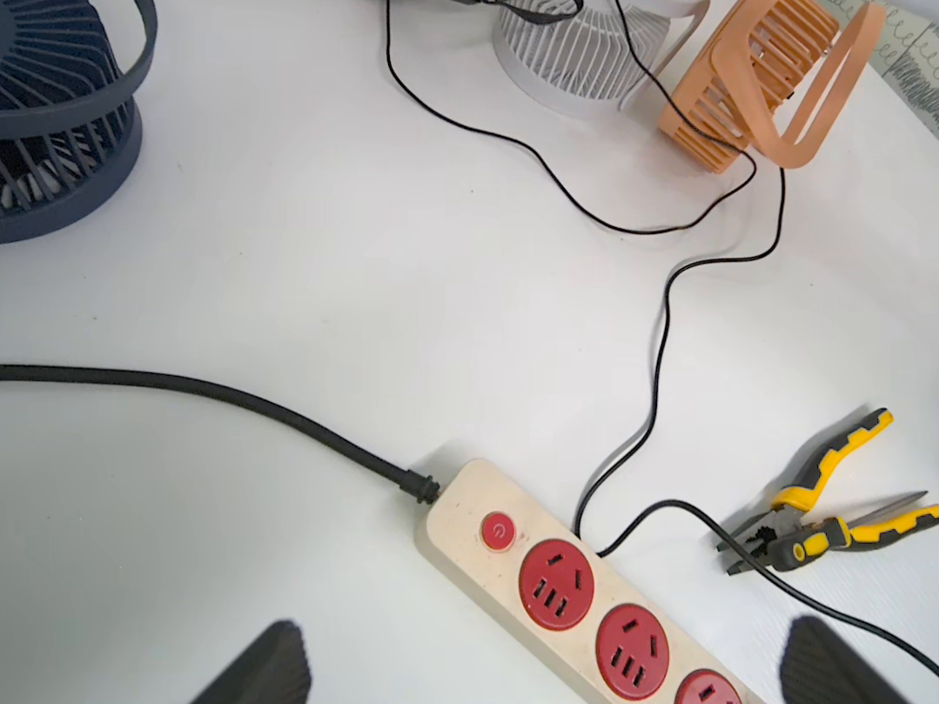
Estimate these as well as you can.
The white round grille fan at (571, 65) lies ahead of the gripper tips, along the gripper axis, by 403 millimetres.
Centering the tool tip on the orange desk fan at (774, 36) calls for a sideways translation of 153 millimetres right.
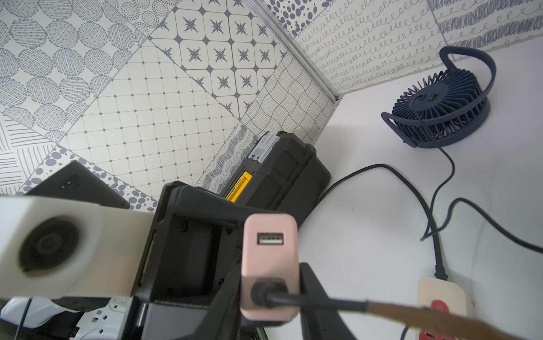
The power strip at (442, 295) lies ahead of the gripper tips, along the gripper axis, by 81 millimetres.
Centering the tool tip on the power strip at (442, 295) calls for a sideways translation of 210 millimetres right.
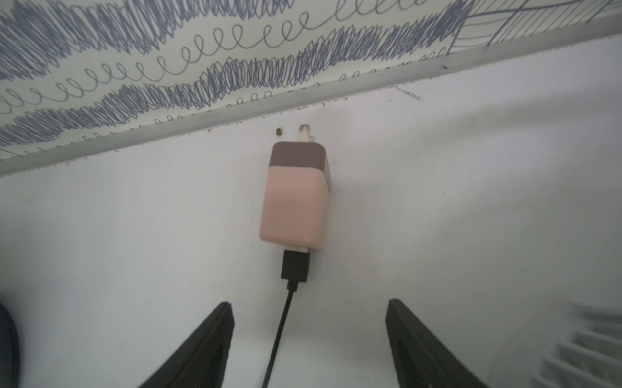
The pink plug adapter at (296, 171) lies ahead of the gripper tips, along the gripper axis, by 36 millimetres.
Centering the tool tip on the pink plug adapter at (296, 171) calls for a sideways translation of 6 millimetres left.
